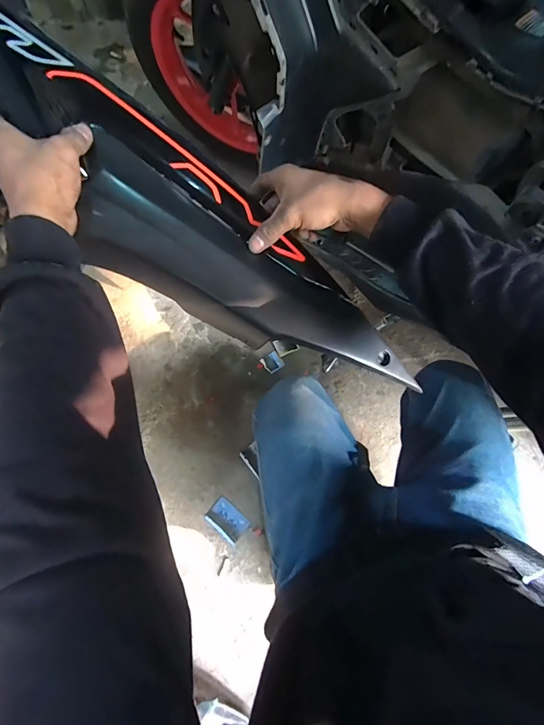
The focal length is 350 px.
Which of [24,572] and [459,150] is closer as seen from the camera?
[24,572]

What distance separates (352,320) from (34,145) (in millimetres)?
359

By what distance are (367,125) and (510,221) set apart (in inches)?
12.28

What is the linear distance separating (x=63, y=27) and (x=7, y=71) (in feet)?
4.197

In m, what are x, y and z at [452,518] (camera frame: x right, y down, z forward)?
(0.253, 0.219, 0.490)

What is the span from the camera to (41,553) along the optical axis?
0.613 ft

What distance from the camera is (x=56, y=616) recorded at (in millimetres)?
172

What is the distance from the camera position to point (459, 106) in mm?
475

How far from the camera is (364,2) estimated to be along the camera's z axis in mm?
425

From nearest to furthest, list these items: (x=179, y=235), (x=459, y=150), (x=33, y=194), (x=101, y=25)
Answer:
(x=33, y=194)
(x=179, y=235)
(x=459, y=150)
(x=101, y=25)

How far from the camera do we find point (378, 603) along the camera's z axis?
0.342m

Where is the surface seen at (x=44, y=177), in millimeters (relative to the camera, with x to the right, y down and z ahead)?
(-182, -148, 279)

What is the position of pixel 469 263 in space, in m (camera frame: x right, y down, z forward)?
(0.163, -0.082, 0.289)

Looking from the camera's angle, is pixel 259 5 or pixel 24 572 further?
pixel 259 5

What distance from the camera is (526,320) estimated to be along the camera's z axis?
26.9 cm

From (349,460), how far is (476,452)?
193 millimetres

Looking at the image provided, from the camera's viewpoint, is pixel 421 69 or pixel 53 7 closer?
pixel 421 69

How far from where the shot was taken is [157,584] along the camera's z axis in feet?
0.741

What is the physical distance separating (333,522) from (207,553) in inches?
14.98

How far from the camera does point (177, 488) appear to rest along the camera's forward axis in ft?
2.584

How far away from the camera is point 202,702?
60.4cm

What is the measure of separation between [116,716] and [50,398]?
16.5 cm

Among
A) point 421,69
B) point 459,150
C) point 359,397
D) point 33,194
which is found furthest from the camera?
point 359,397
